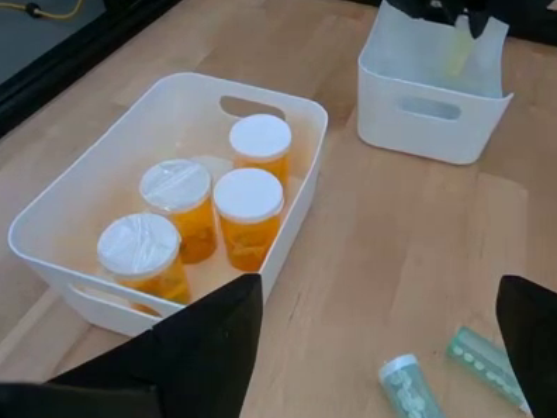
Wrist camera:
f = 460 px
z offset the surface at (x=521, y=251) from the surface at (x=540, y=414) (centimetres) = 28
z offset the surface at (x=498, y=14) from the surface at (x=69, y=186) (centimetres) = 6
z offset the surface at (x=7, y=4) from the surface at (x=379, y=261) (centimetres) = 219
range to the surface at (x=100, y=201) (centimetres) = 34
